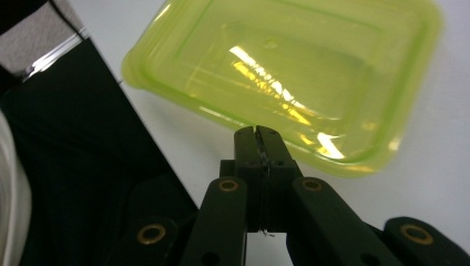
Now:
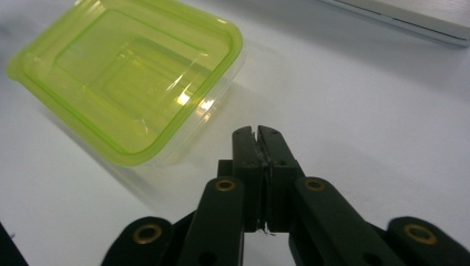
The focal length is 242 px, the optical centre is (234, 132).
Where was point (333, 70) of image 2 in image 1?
out of view
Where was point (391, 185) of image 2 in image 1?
out of view
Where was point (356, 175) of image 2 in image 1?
[454, 97]
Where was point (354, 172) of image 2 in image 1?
[453, 94]
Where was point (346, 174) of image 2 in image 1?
[444, 95]
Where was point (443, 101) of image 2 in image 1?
out of view
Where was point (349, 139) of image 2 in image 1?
[458, 64]
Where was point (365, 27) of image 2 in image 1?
out of view
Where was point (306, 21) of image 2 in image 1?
out of view
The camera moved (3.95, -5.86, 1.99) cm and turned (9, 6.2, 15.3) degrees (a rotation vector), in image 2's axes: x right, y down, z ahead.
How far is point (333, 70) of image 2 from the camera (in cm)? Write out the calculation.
Match in image 1: out of view, so can't triangulate
Depth ~ 18.6 cm
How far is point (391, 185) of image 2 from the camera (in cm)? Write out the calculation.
Match in image 1: out of view, so can't triangulate
Depth ~ 14.7 cm
